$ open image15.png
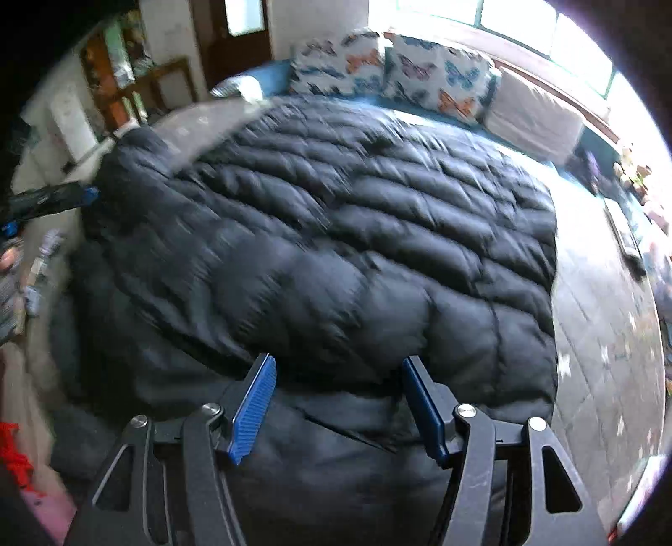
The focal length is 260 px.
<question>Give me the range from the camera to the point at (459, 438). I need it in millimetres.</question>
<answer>Depth: 64 millimeters.</answer>
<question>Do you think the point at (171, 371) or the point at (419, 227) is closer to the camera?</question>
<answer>That would be the point at (171, 371).</answer>
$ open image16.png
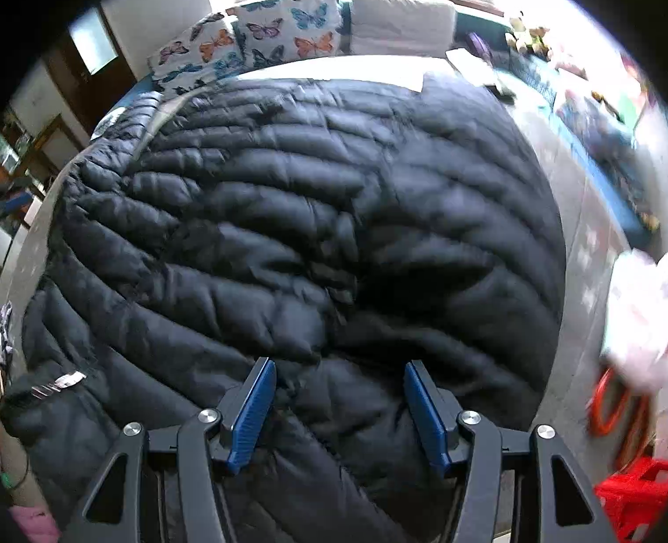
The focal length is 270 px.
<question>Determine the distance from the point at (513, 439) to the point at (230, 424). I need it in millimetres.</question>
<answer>Best guess: 90 millimeters.</answer>
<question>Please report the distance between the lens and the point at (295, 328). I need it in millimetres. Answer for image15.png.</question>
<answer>The camera is 133 millimeters from the point at (295, 328).</answer>
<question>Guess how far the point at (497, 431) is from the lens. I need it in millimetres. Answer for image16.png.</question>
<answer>Maybe 59 millimeters.</answer>
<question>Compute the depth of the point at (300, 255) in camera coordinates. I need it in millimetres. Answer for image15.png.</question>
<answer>160 millimeters.</answer>
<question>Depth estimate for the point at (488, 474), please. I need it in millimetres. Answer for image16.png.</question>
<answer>It's roughly 44 millimeters from the lens.</answer>
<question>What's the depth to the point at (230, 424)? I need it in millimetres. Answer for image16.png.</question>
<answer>Depth: 68 millimeters.</answer>
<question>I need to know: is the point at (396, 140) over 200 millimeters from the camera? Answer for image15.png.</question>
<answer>Yes.</answer>
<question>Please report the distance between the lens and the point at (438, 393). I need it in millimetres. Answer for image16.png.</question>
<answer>Depth: 84 millimeters.</answer>
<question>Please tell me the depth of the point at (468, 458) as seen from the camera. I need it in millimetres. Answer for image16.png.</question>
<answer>Close to 54 millimeters.</answer>
